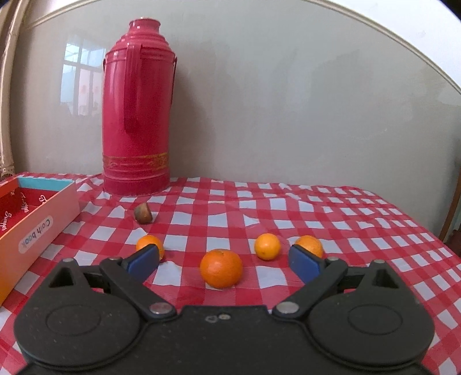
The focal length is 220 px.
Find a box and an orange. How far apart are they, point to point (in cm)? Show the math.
Box: pixel (42, 223), depth ≈ 20.0 cm
Orange: pixel (221, 267), depth ≈ 19.4 cm
Offset in the image plane ≈ 23.4 cm
Depth offset = 20.0 − 19.4 = 0.6 cm
Distance = √(offset in the image plane² + depth offset²) = √(23.4² + 0.6²) = 23.4 cm
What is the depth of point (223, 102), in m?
0.48
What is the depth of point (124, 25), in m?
0.38
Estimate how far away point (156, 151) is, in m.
0.39
